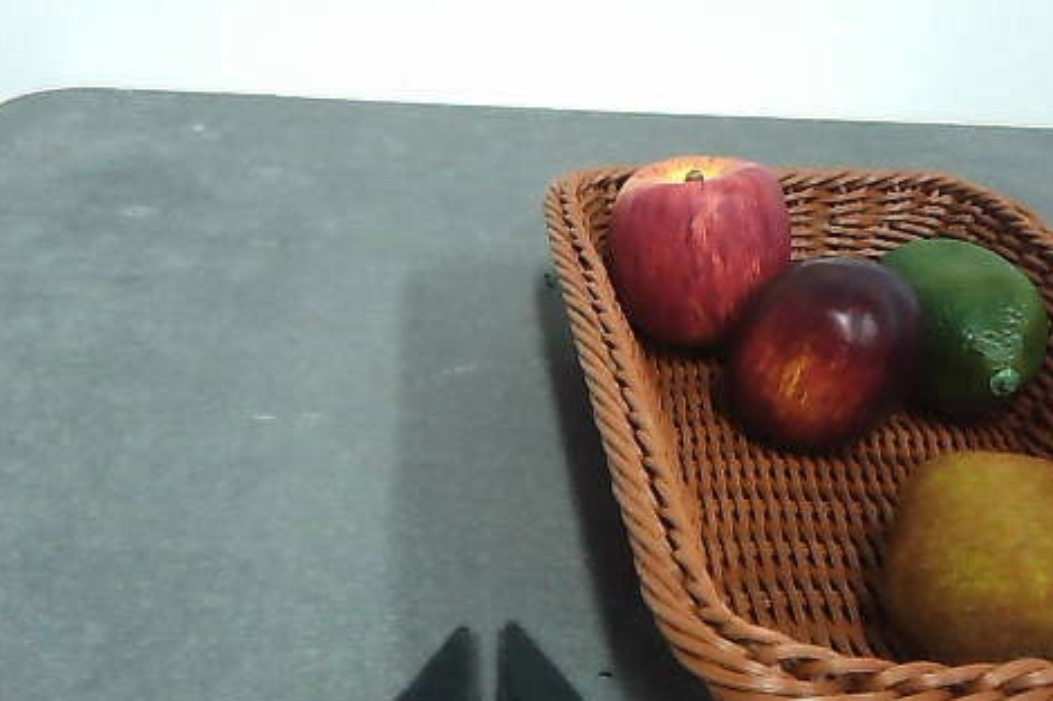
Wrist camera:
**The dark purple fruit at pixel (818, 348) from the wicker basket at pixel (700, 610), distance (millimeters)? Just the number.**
141

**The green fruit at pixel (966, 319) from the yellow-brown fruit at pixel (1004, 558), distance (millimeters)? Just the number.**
128

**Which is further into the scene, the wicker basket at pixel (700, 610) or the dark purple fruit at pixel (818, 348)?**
dark purple fruit

